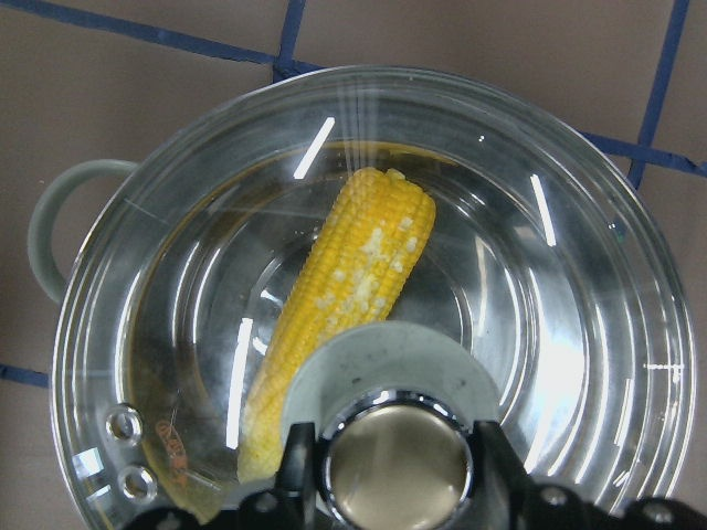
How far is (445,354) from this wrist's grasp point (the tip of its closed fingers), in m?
0.034

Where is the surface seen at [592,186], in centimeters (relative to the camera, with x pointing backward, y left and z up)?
(-20.6, -9.5, 3.2)

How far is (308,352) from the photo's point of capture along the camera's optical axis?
25.0 cm

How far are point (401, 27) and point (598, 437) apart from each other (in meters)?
0.261

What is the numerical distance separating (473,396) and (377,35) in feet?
0.823

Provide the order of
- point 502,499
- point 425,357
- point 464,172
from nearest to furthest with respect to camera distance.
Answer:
1. point 502,499
2. point 425,357
3. point 464,172

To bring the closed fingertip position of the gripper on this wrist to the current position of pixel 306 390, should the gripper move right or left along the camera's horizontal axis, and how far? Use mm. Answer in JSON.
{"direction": "left", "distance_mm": 27}

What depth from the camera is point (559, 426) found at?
247mm

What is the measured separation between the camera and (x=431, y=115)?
209 mm

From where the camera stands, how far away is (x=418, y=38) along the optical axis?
1.076 feet

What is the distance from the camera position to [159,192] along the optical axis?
20.5cm

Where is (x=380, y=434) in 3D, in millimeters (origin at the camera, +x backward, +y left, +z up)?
(-138, -7, -46)

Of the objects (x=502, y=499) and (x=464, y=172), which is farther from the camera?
(x=464, y=172)

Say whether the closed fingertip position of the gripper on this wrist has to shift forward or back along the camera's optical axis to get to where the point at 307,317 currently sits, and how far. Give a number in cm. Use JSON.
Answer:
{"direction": "forward", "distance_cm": 9.0}

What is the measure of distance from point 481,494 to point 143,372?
0.155 meters

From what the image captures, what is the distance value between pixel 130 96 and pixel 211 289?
14.7 centimetres

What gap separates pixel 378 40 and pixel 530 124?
0.534 feet

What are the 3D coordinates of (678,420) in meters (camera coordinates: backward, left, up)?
(-0.204, -0.129, -0.062)

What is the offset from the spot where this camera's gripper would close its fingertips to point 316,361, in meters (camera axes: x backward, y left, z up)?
(-0.003, 0.024, 0.027)

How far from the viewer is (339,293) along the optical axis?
245mm

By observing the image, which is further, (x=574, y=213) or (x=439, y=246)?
(x=439, y=246)

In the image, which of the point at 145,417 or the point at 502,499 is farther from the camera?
the point at 145,417

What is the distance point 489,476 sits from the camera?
13.5 cm

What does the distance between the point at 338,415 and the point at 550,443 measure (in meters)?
0.153

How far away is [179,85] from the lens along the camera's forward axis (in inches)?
12.94

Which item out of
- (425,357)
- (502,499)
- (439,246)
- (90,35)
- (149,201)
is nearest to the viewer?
(502,499)

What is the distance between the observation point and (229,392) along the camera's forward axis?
11.21 inches
